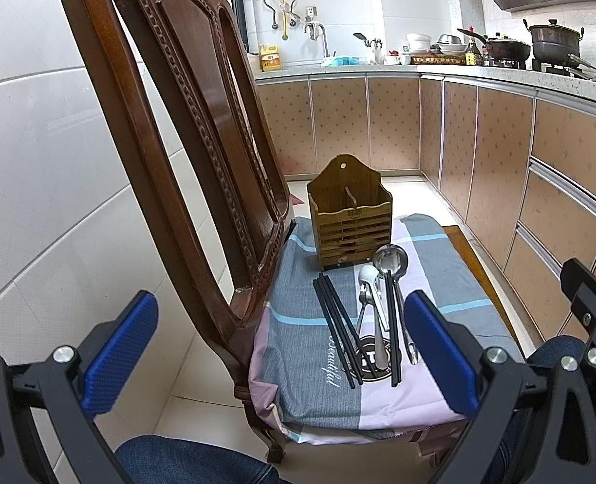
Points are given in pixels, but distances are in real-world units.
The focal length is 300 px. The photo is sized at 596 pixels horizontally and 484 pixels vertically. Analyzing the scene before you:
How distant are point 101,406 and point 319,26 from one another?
97.38 inches

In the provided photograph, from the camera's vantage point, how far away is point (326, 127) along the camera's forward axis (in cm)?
188.8

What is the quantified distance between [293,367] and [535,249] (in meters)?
0.882

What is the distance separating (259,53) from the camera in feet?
6.556

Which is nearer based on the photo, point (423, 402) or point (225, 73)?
point (423, 402)

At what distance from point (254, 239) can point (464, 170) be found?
125.7 cm

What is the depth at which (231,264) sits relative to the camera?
1.293 feet

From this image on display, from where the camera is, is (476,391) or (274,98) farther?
(274,98)

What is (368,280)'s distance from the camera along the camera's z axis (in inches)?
20.32

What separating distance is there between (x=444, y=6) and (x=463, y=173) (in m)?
1.364

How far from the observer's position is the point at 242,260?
0.392 meters

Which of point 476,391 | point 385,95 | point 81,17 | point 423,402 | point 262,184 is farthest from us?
point 385,95

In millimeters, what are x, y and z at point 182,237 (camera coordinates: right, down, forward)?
(-104, -3, 256)

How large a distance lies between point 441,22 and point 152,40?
2.217 metres

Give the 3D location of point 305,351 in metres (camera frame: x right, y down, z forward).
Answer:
(0.011, 0.158, 0.410)

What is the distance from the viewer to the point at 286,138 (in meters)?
1.958

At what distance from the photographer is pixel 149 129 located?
0.217m

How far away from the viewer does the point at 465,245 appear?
57.3 centimetres

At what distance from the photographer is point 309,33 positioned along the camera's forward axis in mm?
1900

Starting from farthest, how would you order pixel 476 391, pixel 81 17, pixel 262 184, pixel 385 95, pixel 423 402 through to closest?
pixel 385 95, pixel 262 184, pixel 423 402, pixel 81 17, pixel 476 391

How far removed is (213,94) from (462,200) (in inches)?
53.89

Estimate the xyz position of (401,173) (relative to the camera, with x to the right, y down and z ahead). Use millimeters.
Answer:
(745, -476, 2016)

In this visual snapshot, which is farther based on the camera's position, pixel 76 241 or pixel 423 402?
pixel 76 241
